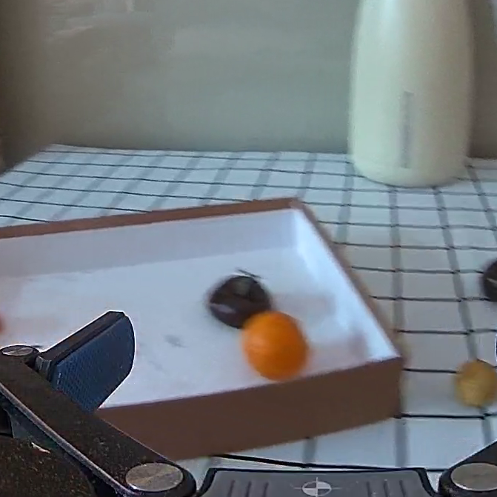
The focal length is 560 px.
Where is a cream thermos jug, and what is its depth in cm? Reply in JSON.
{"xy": [409, 58], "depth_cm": 53.9}
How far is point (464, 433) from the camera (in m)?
0.270
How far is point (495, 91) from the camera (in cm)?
65.9
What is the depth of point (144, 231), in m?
0.422
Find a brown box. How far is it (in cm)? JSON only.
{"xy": [243, 405], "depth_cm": 24.8}
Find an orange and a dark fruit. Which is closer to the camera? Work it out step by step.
Orange: pixel (275, 343), depth: about 29.5 cm
Dark fruit: pixel (239, 299), depth: about 35.0 cm
Depths: 29.5 < 35.0
Closer: orange
